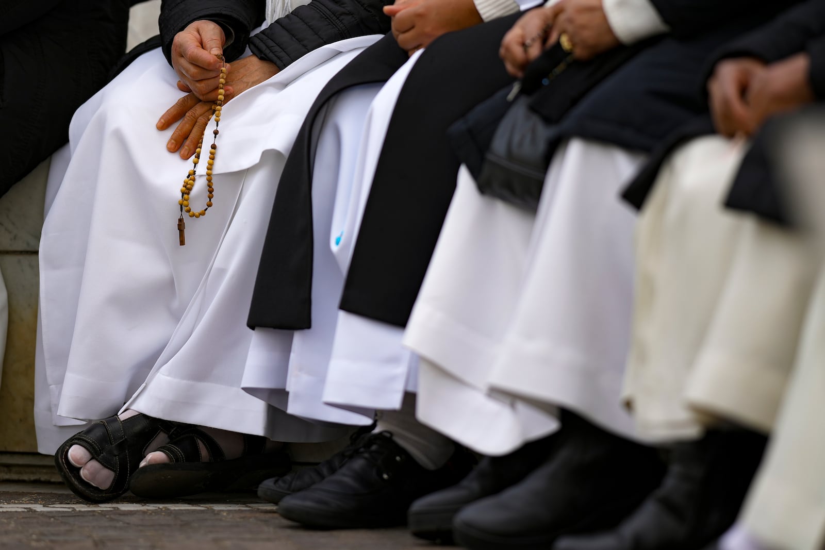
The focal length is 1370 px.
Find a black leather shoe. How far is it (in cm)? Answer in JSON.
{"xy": [372, 487], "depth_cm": 153.9}
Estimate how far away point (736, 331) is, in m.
1.13
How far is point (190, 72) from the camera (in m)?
2.01
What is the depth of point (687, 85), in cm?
132.6
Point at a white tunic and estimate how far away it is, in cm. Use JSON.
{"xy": [141, 266], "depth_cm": 194.6}
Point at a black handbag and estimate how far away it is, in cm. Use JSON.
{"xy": [527, 123], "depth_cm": 140.8}
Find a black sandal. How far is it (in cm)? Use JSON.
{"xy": [210, 471], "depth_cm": 182.1}
